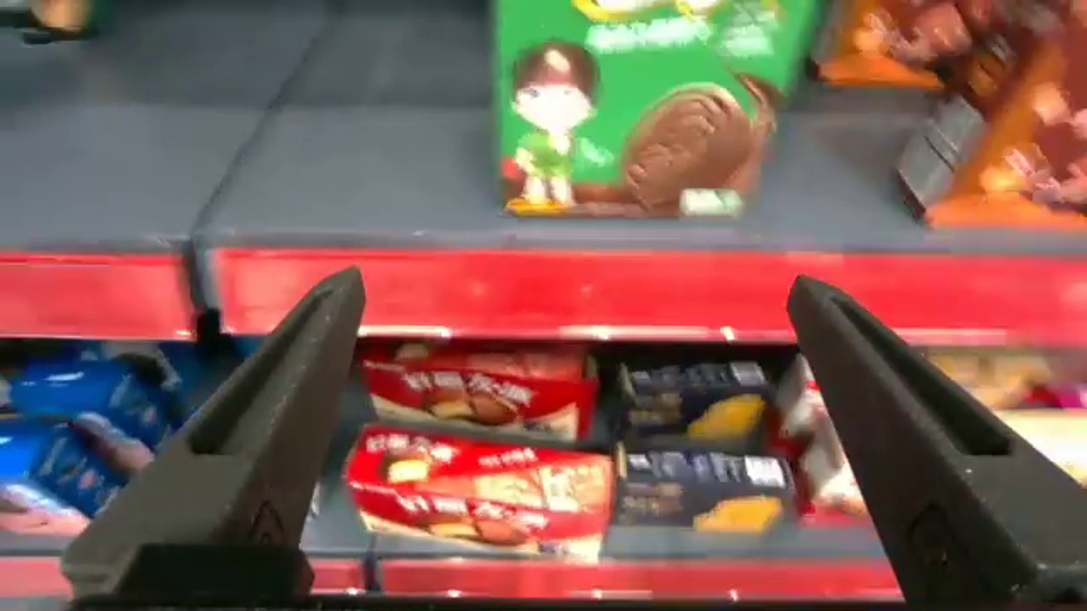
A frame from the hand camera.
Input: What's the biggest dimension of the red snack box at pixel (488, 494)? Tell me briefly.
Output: Roughly 234 millimetres at its longest.
